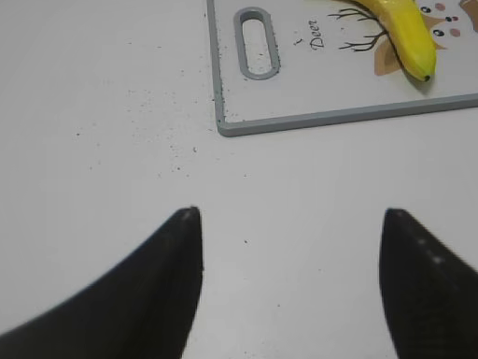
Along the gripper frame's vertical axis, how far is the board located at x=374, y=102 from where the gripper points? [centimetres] Go 5.9 cm down.
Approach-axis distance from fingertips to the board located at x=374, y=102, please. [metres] About 0.301 m, forward only.
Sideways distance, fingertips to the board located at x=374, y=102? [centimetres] Approximately 8.1 cm to the right.
